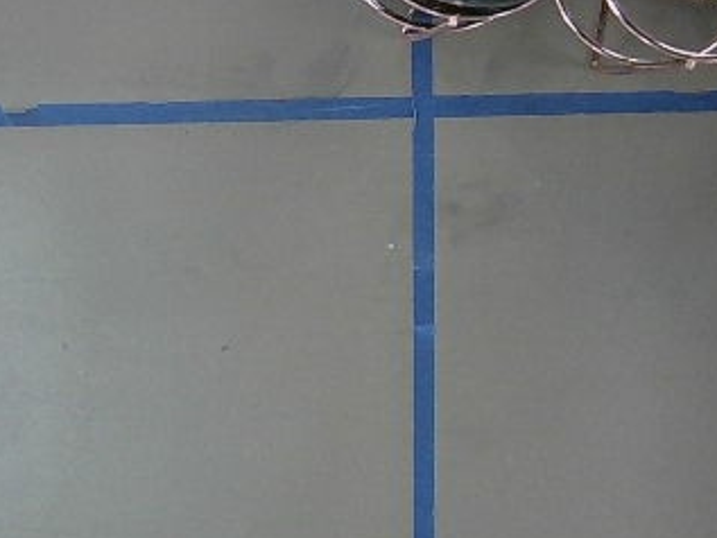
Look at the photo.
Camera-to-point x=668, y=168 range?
19.2 inches.
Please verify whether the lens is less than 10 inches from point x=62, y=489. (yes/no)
No.
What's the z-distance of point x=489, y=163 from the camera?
18.9 inches.
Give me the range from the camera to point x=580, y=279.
19.4 inches.
